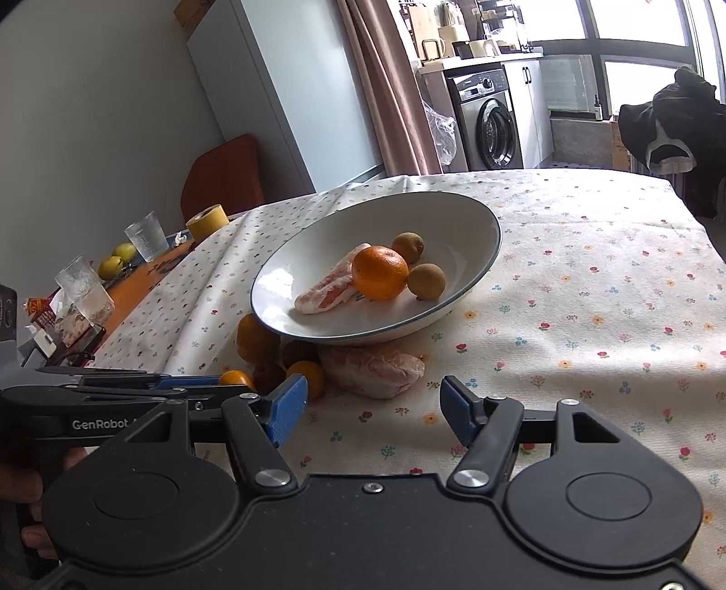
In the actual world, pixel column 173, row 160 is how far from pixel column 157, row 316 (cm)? 112.0 cm
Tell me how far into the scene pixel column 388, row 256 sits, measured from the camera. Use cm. 24.4 cm
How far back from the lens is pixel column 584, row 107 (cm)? 194.7 cm
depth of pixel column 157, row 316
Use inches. 15.4 in
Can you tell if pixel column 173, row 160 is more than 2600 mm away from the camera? no
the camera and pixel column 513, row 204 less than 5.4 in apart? no
